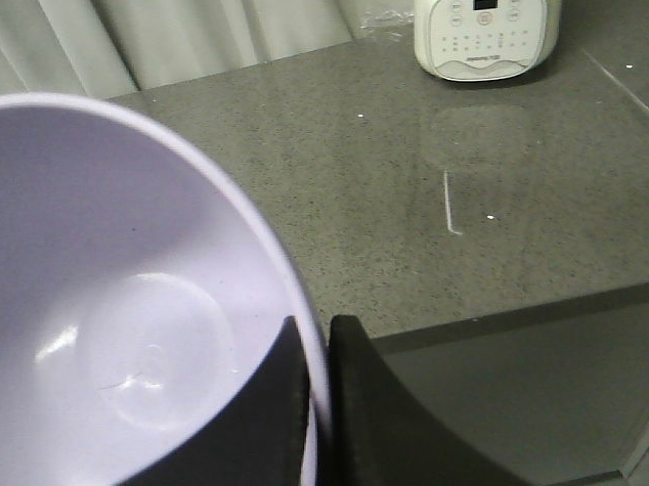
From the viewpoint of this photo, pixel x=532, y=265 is 510 mm away.
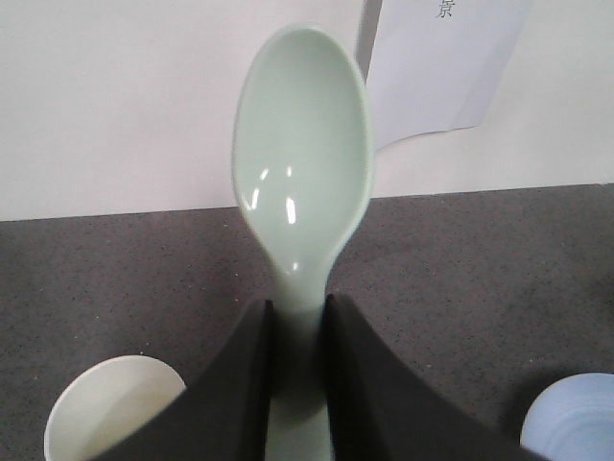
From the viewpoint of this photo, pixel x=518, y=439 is 423 mm away.
